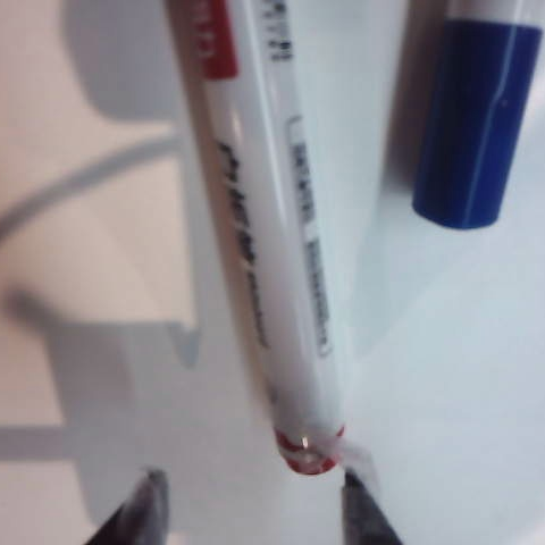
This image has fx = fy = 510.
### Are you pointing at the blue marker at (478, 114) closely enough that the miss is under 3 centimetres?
No

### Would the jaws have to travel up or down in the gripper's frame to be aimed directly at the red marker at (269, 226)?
Up

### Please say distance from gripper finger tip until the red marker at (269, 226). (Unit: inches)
1.8 inches

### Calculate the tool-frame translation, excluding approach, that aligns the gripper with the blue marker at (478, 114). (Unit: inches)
Right by 1.4 inches / up by 2.3 inches

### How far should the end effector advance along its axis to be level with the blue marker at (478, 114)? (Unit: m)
0.023 metres

